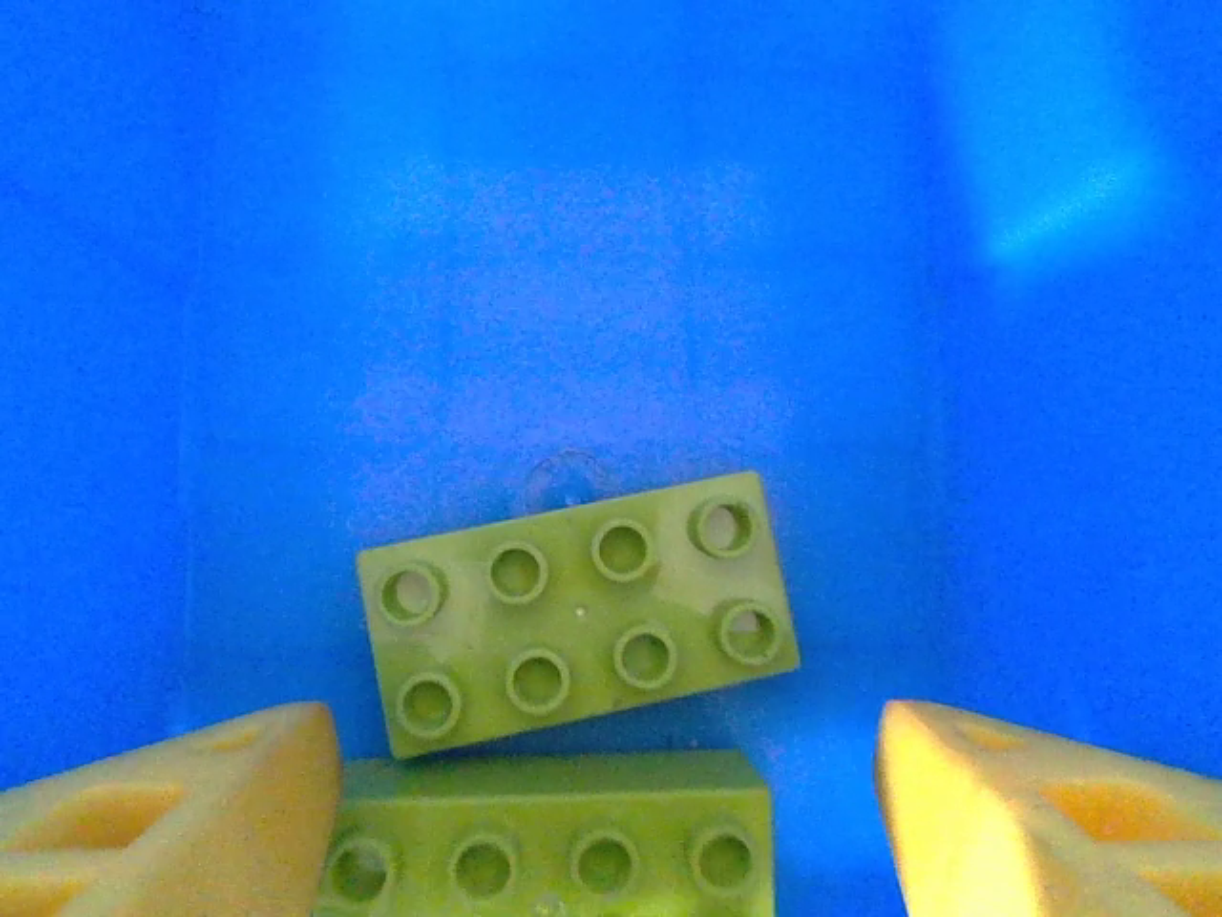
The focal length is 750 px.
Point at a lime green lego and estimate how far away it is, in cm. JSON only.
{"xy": [592, 610], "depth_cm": 10.7}
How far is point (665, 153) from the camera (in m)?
0.13
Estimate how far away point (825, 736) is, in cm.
12.4
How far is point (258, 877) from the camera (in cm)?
7.3
